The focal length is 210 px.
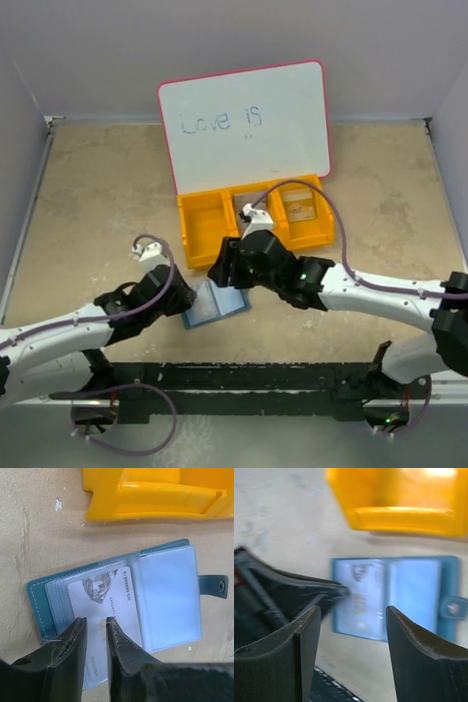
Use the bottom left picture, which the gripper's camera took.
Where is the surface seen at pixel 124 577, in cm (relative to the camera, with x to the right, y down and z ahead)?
(0.5, -0.6, 17.1)

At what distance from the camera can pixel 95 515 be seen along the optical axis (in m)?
0.131

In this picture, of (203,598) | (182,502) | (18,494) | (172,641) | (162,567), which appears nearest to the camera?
(18,494)

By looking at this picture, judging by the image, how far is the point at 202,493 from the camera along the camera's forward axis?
0.157 meters

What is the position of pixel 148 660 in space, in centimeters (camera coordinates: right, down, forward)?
(1.1, 2.7, 7.6)

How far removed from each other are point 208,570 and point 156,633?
103mm

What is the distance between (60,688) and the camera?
6.4cm

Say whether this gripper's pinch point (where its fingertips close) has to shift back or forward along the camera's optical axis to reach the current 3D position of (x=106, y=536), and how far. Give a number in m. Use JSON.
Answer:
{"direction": "forward", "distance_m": 0.025}

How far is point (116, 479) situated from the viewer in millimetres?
112

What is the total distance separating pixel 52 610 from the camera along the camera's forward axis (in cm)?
14.6

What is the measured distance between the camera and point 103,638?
167mm

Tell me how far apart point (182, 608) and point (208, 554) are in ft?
0.259

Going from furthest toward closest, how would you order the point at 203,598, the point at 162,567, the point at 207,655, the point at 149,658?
the point at 207,655 → the point at 203,598 → the point at 162,567 → the point at 149,658

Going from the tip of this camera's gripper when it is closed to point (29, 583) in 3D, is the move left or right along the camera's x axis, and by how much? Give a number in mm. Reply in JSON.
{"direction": "left", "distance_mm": 46}

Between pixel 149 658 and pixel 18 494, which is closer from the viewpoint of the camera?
pixel 149 658

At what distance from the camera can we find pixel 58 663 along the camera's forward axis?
6.6cm

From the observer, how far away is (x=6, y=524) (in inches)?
5.23

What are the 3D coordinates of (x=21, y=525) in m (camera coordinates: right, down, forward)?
(-0.064, -0.040, 0.138)

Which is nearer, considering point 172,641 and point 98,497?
point 98,497

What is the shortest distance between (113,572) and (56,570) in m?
0.044

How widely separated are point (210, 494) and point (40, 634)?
16.7 cm

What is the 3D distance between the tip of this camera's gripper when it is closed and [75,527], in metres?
0.073

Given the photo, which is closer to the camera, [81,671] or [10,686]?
[10,686]

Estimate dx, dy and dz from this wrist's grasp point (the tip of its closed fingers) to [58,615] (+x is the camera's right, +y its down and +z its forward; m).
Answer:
(-0.027, -0.004, 0.001)

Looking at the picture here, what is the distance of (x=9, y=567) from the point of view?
0.450 feet

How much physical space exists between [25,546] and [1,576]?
26 millimetres

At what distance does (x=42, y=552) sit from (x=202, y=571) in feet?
0.580
